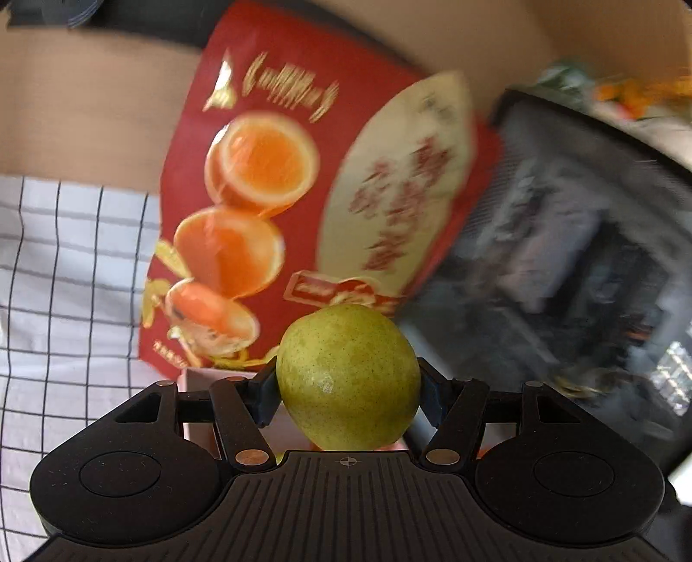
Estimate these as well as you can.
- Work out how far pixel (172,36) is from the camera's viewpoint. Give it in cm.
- About 17.5cm.
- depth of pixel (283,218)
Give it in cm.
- I'd say 22.8cm.
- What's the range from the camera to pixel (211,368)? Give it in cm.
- Maybe 27.4cm.
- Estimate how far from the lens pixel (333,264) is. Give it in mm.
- It's 258mm away.
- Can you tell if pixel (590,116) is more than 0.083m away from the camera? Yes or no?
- Yes
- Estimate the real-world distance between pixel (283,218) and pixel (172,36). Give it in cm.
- Roughly 19.0cm.
